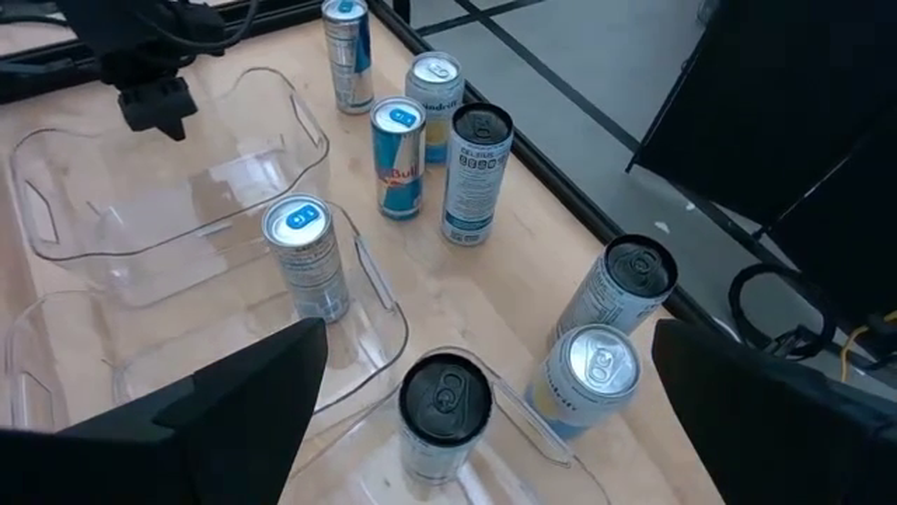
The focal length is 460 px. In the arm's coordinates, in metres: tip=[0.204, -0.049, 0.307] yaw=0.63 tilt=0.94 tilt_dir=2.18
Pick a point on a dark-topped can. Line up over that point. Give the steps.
Dark-topped can: at (447, 400)
Where the gripper would land: (459, 460)
Gap right in the image ~ -0.008 m
Gap up in the image ~ 0.030 m
Image right, in the arm's axes = (cos(yaw), sin(yaw)) = (cos(0.63), sin(0.63)) = (0.808, 0.589)
Image up, in the arm's axes = (-sin(yaw), cos(yaw)) = (-0.589, 0.808)
Move = gap right * image right + gap up * image up = -0.008 * (0.808, 0.589) + 0.030 * (-0.589, 0.808) = (-0.024, 0.020) m
New position = tip + move = (0.204, -0.049) + (-0.024, 0.020) = (0.180, -0.029) m
Length of the move = sqrt((-0.024)**2 + 0.020**2) = 0.031 m
Lined up to begin with (within 0.02 m)? 0.031 >= 0.02, so no
